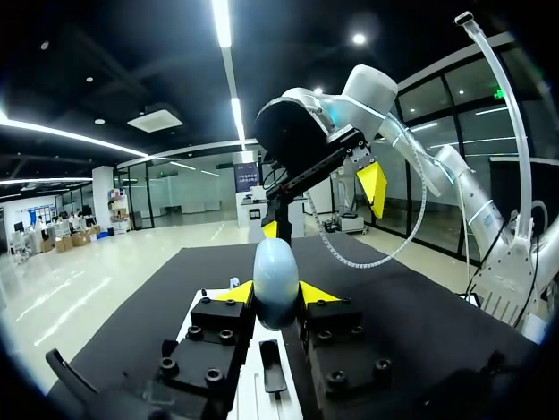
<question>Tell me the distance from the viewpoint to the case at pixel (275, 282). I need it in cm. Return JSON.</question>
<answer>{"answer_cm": 9}</answer>
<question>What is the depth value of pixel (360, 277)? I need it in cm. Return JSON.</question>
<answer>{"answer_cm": 38}</answer>
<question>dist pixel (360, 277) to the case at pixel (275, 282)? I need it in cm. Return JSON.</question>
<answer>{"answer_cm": 36}</answer>
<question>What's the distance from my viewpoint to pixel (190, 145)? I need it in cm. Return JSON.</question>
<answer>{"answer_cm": 482}</answer>
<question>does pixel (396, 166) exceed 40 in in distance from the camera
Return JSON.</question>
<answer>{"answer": true}</answer>
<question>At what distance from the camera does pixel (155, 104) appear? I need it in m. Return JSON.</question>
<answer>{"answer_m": 2.35}</answer>
